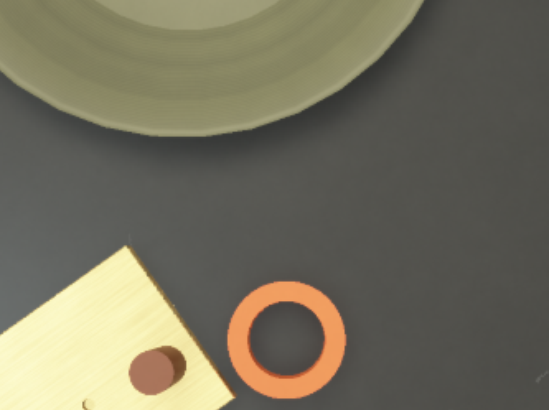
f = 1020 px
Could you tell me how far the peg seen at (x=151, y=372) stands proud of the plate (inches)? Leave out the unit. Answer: 1.7
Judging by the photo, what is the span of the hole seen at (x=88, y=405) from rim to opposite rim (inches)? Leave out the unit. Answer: 0.2
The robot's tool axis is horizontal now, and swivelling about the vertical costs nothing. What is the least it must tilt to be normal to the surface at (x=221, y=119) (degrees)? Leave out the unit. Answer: 68
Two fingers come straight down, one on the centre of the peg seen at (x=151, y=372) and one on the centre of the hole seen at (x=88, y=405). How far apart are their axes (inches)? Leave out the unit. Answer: 1.4
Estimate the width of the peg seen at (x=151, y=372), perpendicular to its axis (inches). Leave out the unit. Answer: 0.7
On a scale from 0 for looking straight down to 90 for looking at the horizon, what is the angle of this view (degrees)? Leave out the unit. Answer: 6
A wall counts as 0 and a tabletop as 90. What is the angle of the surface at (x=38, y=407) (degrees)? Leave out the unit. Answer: 90
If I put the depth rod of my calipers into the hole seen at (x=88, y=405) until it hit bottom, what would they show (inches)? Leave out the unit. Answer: 0.2
